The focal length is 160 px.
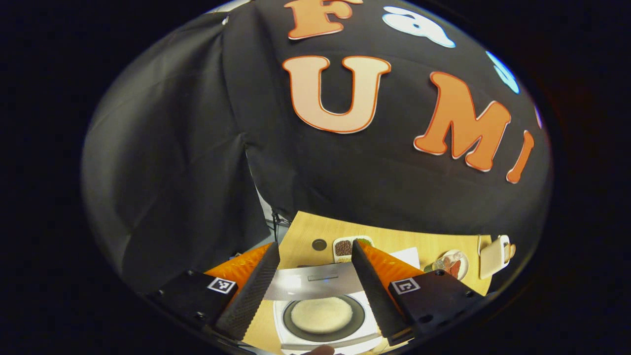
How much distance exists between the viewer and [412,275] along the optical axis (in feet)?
0.23

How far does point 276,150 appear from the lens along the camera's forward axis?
26.38 inches

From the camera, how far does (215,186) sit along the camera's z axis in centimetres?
59.6

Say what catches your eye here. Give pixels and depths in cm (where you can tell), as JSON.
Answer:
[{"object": "toaster", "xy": [493, 256]}, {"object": "rice cooker", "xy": [323, 315]}, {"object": "divided dish", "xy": [348, 246], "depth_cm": 51.3}, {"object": "plate", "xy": [450, 264]}, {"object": "table", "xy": [305, 232], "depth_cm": 57.8}]

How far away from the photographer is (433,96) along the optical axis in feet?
0.91

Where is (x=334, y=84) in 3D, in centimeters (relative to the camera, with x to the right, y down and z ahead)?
(5.7, -32.0, 38.3)

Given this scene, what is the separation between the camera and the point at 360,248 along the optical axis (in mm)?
123

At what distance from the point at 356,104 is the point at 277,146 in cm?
38.8

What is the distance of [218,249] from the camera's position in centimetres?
65.2

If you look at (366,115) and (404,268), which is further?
(366,115)

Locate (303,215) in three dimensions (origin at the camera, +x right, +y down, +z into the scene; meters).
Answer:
(-0.050, 0.175, 0.656)

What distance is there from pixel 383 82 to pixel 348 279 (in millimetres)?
483

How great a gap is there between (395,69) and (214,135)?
0.69 metres

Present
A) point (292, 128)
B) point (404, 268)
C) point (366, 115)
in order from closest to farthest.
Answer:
point (404, 268), point (366, 115), point (292, 128)

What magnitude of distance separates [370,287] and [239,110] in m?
0.76

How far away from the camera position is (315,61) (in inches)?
13.84

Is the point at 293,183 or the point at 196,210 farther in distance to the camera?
the point at 293,183

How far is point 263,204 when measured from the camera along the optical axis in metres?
1.06
